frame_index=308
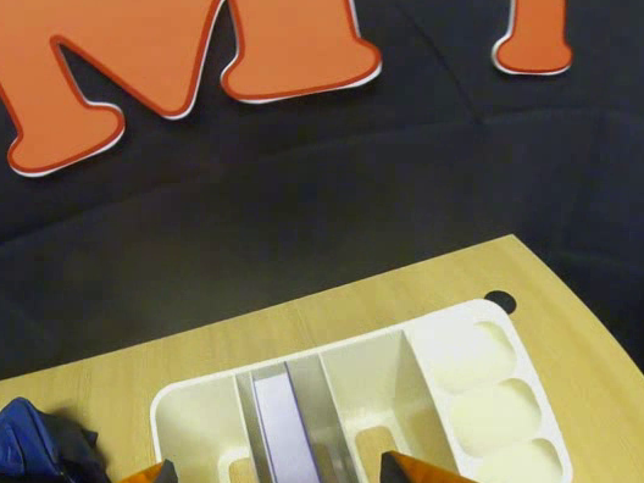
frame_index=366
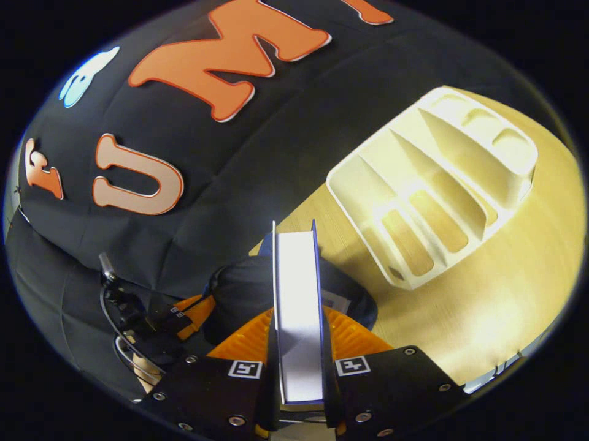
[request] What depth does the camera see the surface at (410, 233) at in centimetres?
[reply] It's 35.8 centimetres away.
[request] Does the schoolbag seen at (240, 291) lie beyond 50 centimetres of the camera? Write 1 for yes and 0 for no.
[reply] 0
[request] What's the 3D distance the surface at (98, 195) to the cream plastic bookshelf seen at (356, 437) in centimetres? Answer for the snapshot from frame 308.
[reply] ~42.9 centimetres
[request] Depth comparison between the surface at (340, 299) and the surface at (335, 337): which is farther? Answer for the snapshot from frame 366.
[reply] I'd go with the surface at (340, 299).
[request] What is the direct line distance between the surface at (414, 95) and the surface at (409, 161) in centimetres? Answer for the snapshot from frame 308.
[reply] Around 10.1 centimetres.
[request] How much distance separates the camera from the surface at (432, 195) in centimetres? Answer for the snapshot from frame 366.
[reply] About 34.2 centimetres from the camera.
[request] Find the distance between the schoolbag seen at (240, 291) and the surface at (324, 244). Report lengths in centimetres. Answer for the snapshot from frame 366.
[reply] The distance is about 29.7 centimetres.
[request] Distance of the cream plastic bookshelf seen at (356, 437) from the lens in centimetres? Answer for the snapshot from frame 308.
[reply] Roughly 41.4 centimetres.
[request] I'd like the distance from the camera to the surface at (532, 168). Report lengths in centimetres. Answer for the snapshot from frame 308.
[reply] The camera is 53.3 centimetres from the surface at (532, 168).
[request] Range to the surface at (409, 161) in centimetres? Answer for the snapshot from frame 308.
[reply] About 46.4 centimetres from the camera.
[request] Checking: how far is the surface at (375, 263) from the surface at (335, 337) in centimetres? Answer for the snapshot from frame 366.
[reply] Roughly 34.5 centimetres in a straight line.
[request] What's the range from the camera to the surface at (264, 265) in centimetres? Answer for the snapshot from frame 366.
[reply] It's roughly 31.9 centimetres from the lens.
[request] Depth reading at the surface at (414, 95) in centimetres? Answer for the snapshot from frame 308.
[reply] It's about 38.8 centimetres away.
